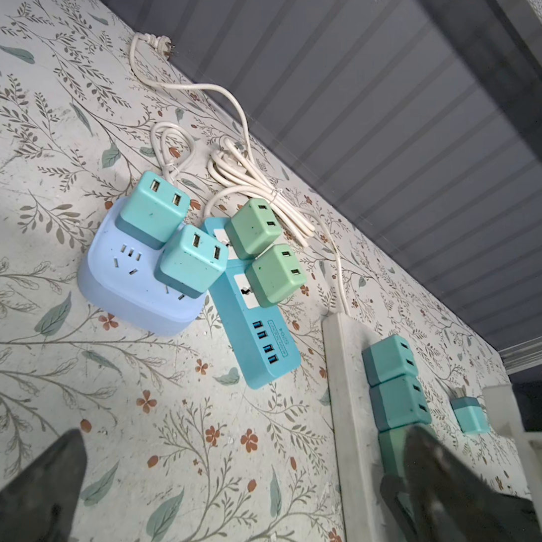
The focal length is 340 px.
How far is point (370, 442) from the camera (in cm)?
31.7
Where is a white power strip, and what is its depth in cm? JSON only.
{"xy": [374, 534], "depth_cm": 26.7}
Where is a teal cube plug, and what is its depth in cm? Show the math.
Location: (152, 215)
Endpoints: (137, 239), (171, 184)
Size in pixels = sqrt((171 - 137)^2 + (239 - 184)^2) = 65 px
Real size ≈ 4.9 cm
Depth = focal length * real size / size in pixels = 340 * 4.9 / 65 = 25.6 cm
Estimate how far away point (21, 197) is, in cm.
26.1
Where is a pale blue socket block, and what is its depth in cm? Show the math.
Location: (387, 356)
Endpoints: (364, 365), (412, 353)
Size in pixels = sqrt((412 - 364)^2 + (365 - 353)^2) = 49 px
Real size ≈ 5.0 cm
Depth = focal length * real size / size in pixels = 340 * 5.0 / 49 = 34.7 cm
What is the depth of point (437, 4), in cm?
45.4
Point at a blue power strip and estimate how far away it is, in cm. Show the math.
Location: (255, 325)
Endpoints: (224, 329), (272, 306)
Size in pixels = sqrt((272 - 224)^2 + (329 - 306)^2) = 53 px
Real size ≈ 5.0 cm
Depth = focal length * real size / size in pixels = 340 * 5.0 / 53 = 32.1 cm
